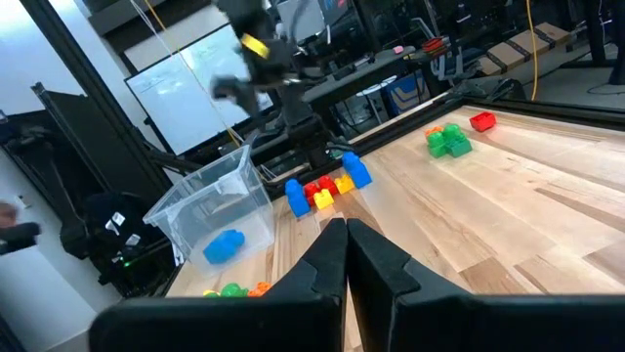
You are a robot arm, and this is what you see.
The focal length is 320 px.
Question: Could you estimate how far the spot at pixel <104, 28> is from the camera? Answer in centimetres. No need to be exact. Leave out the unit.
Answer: 321

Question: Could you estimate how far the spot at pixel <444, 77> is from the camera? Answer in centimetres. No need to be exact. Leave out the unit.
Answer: 345

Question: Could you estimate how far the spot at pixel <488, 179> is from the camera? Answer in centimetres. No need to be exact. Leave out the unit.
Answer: 44

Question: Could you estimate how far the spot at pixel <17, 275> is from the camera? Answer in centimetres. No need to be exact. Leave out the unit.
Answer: 214

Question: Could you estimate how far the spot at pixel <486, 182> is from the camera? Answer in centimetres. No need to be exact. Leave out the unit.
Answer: 43

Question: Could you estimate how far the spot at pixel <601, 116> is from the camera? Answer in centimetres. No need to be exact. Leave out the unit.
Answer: 42

